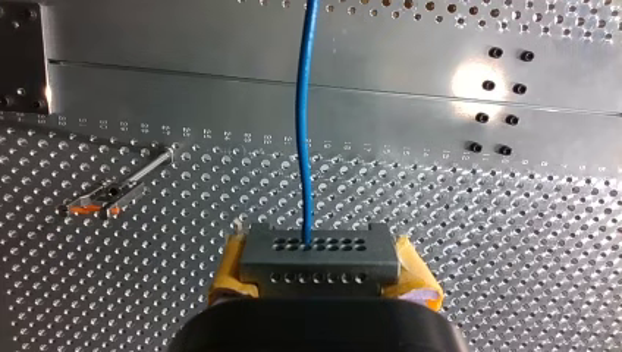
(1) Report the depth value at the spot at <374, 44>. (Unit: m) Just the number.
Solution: 0.411
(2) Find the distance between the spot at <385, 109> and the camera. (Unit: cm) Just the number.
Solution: 42.9
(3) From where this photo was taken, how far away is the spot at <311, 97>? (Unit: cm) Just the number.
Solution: 42.6
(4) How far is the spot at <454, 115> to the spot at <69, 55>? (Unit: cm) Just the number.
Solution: 36.8
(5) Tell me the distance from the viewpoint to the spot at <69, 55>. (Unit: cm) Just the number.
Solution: 41.2
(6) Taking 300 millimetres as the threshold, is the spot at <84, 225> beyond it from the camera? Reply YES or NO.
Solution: YES
